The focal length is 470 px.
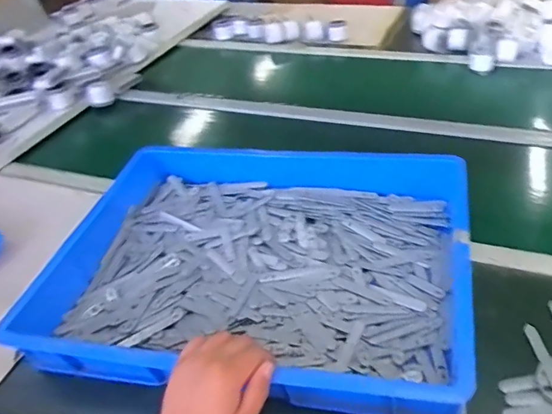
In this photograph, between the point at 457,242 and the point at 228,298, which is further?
the point at 228,298

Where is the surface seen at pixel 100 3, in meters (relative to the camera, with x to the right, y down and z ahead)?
(-0.655, -0.770, 1.808)

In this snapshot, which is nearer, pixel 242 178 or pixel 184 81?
pixel 242 178

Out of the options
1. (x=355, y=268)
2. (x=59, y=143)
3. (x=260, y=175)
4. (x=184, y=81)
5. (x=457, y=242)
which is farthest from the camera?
(x=184, y=81)

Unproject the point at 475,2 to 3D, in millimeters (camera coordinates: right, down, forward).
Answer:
(568, -584, 1232)

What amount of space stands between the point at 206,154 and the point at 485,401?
62.9 cm

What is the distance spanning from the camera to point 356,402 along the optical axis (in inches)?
21.70

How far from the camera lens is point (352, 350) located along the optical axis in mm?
629

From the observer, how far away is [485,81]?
1191 millimetres

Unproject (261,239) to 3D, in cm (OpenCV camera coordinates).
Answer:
(-2.1, 5.2, 79.4)

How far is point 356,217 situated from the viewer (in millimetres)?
801

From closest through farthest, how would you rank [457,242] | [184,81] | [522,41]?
[457,242] → [522,41] → [184,81]

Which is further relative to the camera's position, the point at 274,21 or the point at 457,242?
the point at 274,21

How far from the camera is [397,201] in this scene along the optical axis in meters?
0.814

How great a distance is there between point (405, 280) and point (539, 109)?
793 mm

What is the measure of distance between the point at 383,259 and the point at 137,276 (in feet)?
1.288

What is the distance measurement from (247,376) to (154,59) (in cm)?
118.8

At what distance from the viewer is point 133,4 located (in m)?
2.010

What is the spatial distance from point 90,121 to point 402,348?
104.4cm

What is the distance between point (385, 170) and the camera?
0.843 meters

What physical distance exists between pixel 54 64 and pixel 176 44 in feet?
1.261

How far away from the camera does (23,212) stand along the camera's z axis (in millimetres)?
1132

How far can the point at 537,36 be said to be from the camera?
1.122 metres
